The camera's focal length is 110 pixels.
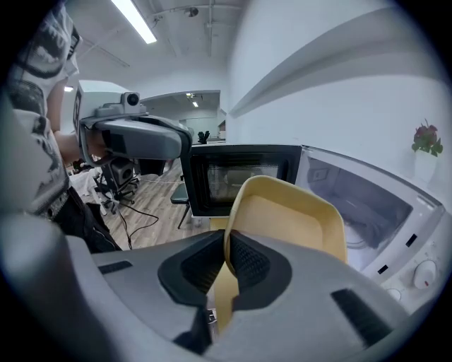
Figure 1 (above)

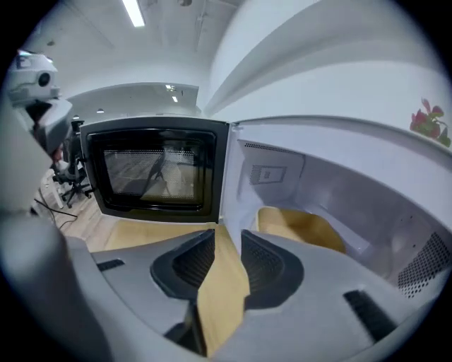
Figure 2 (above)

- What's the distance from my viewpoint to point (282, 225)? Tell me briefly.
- The depth is 20.9 centimetres.
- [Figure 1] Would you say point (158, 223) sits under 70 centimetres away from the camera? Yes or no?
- no
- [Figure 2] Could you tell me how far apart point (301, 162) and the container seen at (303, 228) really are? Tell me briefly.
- 20.6 centimetres or so.
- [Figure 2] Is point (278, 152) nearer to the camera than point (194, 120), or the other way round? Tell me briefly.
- That's point (194, 120).
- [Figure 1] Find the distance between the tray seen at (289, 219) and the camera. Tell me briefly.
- Roughly 14.3 centimetres from the viewpoint.
